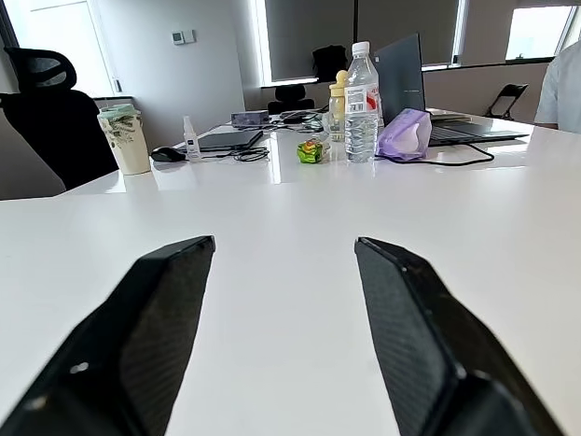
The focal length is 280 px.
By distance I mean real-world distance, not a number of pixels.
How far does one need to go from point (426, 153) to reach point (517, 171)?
0.193 m

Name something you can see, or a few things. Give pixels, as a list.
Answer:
- water bottle [361, 104]
- laptop [403, 77]

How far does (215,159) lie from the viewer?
31.66 inches

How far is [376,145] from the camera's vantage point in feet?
2.040

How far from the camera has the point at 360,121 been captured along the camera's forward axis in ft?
1.929

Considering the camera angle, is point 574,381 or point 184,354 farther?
point 574,381

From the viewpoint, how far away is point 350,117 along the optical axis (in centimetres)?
60.0

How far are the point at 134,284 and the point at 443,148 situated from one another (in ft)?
2.409

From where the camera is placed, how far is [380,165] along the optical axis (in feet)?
1.936

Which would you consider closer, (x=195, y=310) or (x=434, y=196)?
(x=195, y=310)

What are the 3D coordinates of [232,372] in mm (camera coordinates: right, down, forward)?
(-37, 99, 176)

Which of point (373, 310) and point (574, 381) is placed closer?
point (373, 310)

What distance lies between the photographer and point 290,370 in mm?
174

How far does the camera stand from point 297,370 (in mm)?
173

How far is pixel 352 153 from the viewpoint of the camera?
0.629 metres

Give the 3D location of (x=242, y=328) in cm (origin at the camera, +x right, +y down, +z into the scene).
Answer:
(-3.6, 8.4, 21.1)

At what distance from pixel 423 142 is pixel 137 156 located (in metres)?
0.657

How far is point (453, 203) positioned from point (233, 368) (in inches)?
13.70
